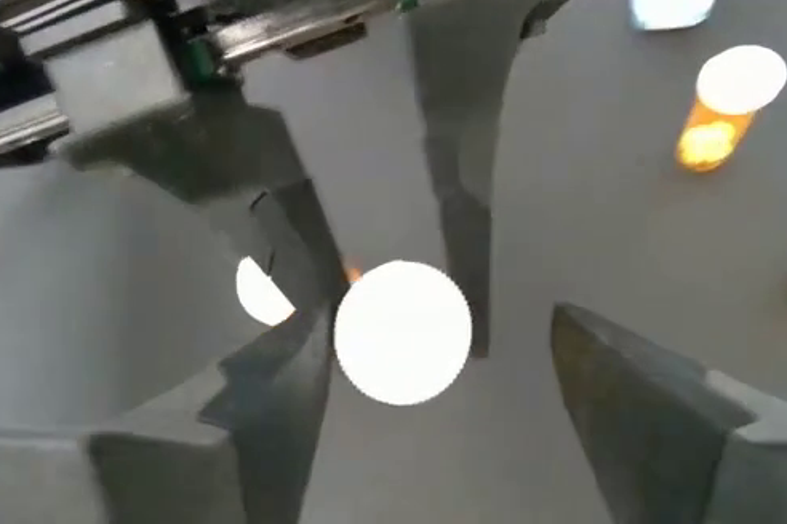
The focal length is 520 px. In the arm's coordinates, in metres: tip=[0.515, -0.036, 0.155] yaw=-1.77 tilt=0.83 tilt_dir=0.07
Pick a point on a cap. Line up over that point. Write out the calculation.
Cap: at (405, 333)
Going straight down, the gripper lands at: (441, 332)
Gap right in the image ≈ -0.006 m
Gap up in the image ≈ -0.002 m
Image right, in the arm's axes = (cos(yaw), sin(yaw)) = (cos(-1.77), sin(-1.77)) = (-0.198, -0.980)
Image up, in the arm's axes = (-sin(yaw), cos(yaw)) = (0.980, -0.198)
Move = gap right × image right + gap up × image up = -0.006 × (-0.198, -0.980) + (-0.002) × (0.980, -0.198) = (-0.001, 0.006) m
Goal = tip + move = (0.515, -0.036) + (-0.001, 0.006) = (0.514, -0.030) m
Length of the move = √((-0.001)² + 0.006²) = 0.006 m
Lined up before moving (within 0.02 m)? 0.006 < 0.02, so yes
